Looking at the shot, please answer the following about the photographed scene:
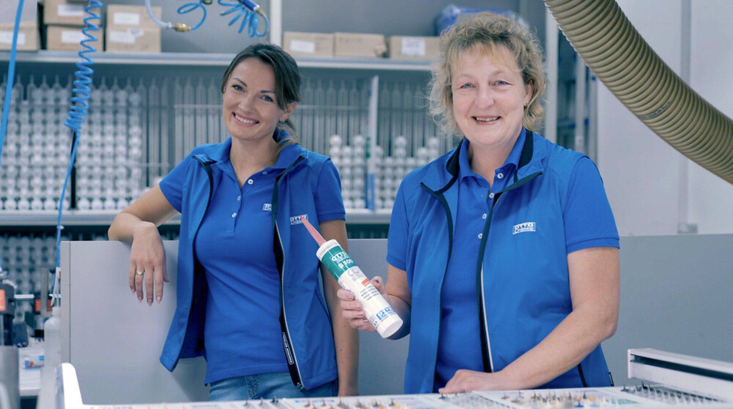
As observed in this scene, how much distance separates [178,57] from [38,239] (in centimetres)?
102

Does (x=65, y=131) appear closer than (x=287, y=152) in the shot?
No

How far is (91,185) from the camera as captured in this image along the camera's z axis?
303 centimetres

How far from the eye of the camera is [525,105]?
1.30 m

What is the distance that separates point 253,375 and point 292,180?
0.43m

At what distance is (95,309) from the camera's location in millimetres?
1598

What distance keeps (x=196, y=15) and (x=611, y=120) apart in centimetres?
214

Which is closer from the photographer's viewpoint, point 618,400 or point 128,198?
point 618,400

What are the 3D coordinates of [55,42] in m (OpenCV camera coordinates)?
(-1.34, -0.70, 2.94)

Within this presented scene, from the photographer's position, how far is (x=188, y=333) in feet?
4.91

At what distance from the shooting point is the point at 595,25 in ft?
4.51

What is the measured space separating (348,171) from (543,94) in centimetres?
197

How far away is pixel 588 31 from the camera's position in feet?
4.53

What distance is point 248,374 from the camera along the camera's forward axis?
140 cm

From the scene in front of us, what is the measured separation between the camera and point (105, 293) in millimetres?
1604

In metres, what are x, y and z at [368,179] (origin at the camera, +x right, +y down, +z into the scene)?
(0.01, -0.12, 3.23)

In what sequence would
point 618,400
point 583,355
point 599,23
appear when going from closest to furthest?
point 618,400, point 583,355, point 599,23

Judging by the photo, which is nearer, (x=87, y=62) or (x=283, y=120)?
(x=283, y=120)

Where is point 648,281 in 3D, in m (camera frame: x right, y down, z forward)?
(0.77, 0.21, 1.85)

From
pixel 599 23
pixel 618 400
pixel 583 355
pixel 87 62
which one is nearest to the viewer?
pixel 618 400

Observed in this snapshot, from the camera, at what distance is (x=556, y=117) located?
3.43m

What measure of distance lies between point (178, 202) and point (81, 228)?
182 cm

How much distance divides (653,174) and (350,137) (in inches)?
56.2
